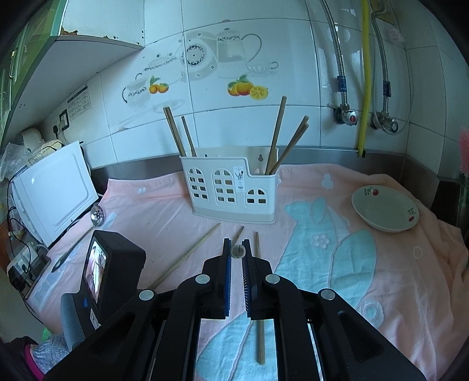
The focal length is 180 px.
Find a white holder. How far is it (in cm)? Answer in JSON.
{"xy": [228, 185], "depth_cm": 34.4}
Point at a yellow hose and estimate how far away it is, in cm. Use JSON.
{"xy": [368, 93], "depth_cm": 29.4}
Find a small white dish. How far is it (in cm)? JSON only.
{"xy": [386, 209], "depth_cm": 31.9}
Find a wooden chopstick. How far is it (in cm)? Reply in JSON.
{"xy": [271, 161], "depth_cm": 30.4}
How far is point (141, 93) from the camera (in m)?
0.411
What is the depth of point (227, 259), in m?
0.099
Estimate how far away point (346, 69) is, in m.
0.300
